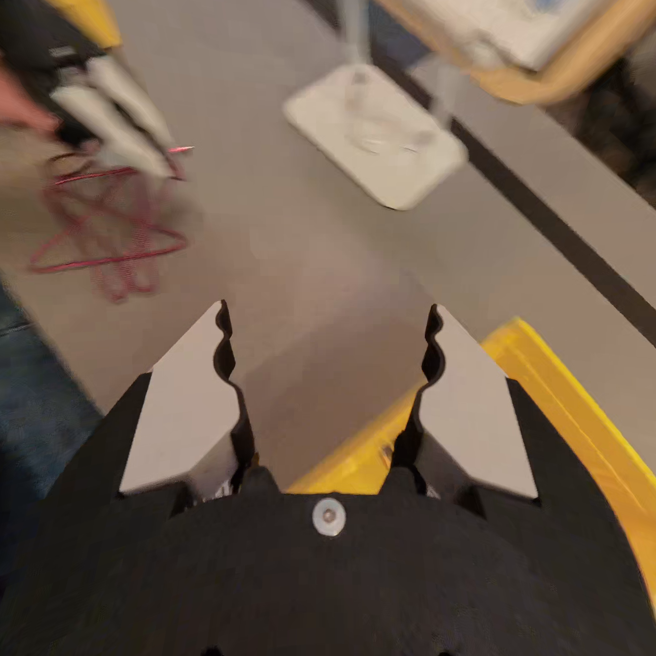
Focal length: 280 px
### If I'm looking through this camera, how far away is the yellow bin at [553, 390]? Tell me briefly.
Its depth is about 25cm.

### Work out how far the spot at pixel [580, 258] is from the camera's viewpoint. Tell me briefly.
It's about 39cm away.

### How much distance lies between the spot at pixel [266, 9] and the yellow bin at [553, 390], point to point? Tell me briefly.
I get 67cm.

